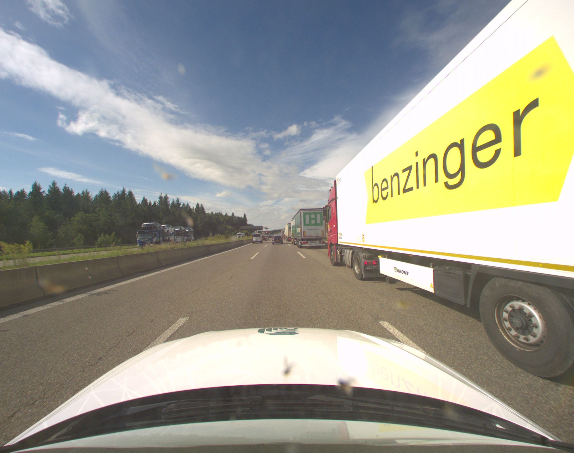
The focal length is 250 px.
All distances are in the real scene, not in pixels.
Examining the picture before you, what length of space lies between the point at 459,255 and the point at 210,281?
6958mm

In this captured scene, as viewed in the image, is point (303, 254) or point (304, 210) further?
point (304, 210)

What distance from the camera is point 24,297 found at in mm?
5974

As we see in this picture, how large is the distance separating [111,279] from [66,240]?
87.6 meters

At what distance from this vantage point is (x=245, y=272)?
10.0 meters

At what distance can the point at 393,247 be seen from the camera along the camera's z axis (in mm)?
5696

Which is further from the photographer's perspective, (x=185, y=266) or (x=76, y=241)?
(x=76, y=241)

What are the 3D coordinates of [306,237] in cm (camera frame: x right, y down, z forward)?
(189, 104, 2455)

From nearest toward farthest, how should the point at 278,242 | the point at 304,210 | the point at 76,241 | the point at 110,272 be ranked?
the point at 110,272 < the point at 304,210 < the point at 278,242 < the point at 76,241

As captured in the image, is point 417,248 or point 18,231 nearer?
point 417,248

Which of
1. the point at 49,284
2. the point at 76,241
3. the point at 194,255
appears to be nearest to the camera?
the point at 49,284

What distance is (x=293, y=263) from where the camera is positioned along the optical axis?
13489 millimetres

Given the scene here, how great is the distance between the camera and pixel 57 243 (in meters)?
71.6

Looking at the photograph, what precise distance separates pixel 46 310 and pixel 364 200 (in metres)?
8.23

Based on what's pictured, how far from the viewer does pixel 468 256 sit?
3488 millimetres

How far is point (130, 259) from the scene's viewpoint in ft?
35.7

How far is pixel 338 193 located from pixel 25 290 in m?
10.4

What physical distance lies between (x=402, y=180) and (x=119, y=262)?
10.9 meters

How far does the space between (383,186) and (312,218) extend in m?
18.7

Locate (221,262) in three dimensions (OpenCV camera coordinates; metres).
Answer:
(-3.91, 2.13, 14.60)

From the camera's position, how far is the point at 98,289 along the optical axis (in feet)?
23.8

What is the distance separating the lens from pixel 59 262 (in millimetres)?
8031

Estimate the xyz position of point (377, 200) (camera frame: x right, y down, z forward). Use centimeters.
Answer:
(229, -65, 640)
